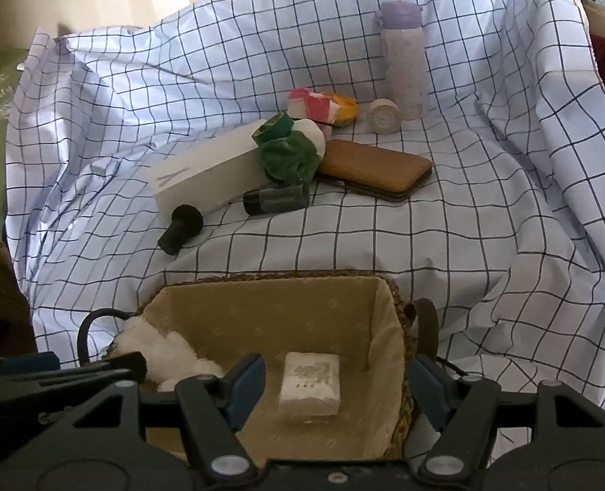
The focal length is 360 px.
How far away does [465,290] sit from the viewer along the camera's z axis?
0.281m

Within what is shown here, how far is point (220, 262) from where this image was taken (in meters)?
0.342

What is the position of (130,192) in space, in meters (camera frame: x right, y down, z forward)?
(-0.258, -0.081, 0.502)

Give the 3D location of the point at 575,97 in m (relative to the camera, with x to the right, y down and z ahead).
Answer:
(0.240, -0.141, 0.243)

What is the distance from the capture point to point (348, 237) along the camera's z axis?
1.067ft

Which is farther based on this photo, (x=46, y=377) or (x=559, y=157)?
(x=559, y=157)

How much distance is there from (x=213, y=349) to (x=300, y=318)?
0.099 m

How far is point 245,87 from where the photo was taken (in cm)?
58.8

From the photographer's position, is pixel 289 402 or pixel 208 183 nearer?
pixel 289 402

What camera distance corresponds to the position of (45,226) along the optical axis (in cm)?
45.0

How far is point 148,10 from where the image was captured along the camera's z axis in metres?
0.555

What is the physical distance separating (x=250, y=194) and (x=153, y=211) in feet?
0.515

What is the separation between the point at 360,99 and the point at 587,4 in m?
0.393

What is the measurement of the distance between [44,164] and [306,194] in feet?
1.387

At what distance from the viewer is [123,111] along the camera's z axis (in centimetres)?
60.6

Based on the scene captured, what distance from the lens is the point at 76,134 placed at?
50.8 cm

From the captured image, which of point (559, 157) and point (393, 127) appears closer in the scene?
point (559, 157)

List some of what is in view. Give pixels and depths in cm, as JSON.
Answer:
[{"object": "small white wrapped pack", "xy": [310, 384], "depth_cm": 27.9}]
